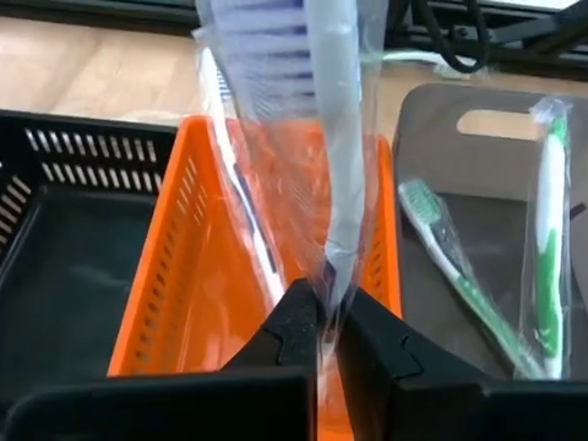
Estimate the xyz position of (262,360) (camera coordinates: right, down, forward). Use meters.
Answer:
(-0.005, 0.022, 0.063)

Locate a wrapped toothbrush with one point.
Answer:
(337, 135)

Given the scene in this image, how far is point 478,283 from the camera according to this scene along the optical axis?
0.752 ft

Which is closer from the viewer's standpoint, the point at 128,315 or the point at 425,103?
the point at 128,315

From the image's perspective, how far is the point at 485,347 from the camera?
216 mm

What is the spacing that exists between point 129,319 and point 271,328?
10.3cm

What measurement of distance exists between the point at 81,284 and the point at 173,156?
9.2cm

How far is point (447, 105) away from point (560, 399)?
20.2 cm

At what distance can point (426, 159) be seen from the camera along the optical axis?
23.9 cm

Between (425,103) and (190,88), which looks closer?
(425,103)

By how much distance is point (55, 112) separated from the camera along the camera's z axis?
286mm

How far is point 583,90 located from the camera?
33.7 cm

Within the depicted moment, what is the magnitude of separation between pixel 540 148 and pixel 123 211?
0.783 feet

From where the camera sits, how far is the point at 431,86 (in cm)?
20.3

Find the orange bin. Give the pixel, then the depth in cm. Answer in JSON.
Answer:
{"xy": [199, 288], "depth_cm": 22.1}

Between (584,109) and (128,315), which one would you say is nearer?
(128,315)

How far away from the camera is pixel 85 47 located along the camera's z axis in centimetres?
32.4

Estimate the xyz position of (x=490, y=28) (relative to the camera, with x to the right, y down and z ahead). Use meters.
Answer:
(0.176, -0.172, 0.356)

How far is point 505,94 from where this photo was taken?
8.18 inches
